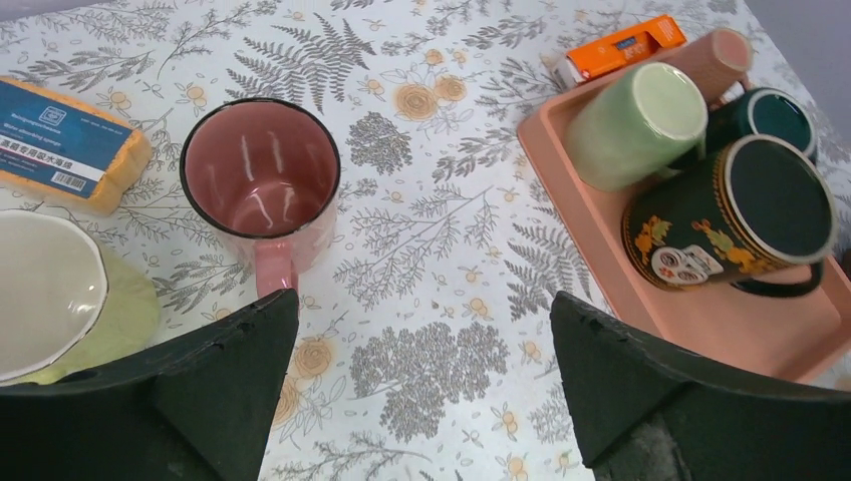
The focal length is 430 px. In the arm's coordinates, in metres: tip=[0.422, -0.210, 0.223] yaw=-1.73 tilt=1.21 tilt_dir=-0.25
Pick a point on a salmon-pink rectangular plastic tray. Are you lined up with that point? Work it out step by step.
Salmon-pink rectangular plastic tray: at (781, 338)
Going straight down, the gripper lands at: (364, 349)
Offset right in the picture: about 0.401 m
Offset up in the picture: about 0.018 m
Picture right, in the arm's axes = (cos(yaw), sin(yaw)) = (cos(-1.73), sin(-1.73)) = (-0.159, -0.987)
Picture up, in the arm's axes = (-sin(yaw), cos(yaw)) = (0.987, -0.159)
Move = offset right * picture right + offset up * picture up = 0.401 * (-0.159, -0.987) + 0.018 * (0.987, -0.159) = (-0.046, -0.399) m
Target = tip + move = (0.422, -0.210) + (-0.046, -0.399) = (0.376, -0.609) m
Distance to move = sqrt((-0.046)^2 + (-0.399)^2) = 0.402 m
Lined up (within 0.02 m)? 0.402 >= 0.02, so no
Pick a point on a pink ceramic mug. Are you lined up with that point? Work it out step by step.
Pink ceramic mug: at (261, 155)
Going straight down, the gripper lands at: (364, 349)
Offset right in the picture: about -0.084 m
Offset up in the picture: about 0.122 m
Picture right, in the arm's axes = (cos(yaw), sin(yaw)) = (cos(-1.73), sin(-1.73)) = (-0.159, -0.987)
Picture up, in the arm's axes = (-sin(yaw), cos(yaw)) = (0.987, -0.159)
Move = offset right * picture right + offset up * picture up = -0.084 * (-0.159, -0.987) + 0.122 * (0.987, -0.159) = (0.134, 0.064) m
Target = tip + move = (0.422, -0.210) + (0.134, 0.064) = (0.556, -0.146) m
Distance to move = sqrt(0.134^2 + 0.064^2) = 0.148 m
Lined up (within 0.02 m)? 0.148 >= 0.02, so no
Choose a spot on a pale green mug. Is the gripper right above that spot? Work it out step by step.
Pale green mug: at (639, 124)
Going straight down, the gripper lands at: (364, 349)
Offset right in the picture: about 0.195 m
Offset up in the picture: about 0.167 m
Picture right, in the arm's axes = (cos(yaw), sin(yaw)) = (cos(-1.73), sin(-1.73)) = (-0.159, -0.987)
Picture up, in the arm's axes = (-sin(yaw), cos(yaw)) = (0.987, -0.159)
Move = offset right * picture right + offset up * picture up = 0.195 * (-0.159, -0.987) + 0.167 * (0.987, -0.159) = (0.134, -0.219) m
Target = tip + move = (0.422, -0.210) + (0.134, -0.219) = (0.556, -0.429) m
Distance to move = sqrt(0.134^2 + (-0.219)^2) = 0.257 m
Lined up (within 0.02 m)? 0.257 >= 0.02, so no
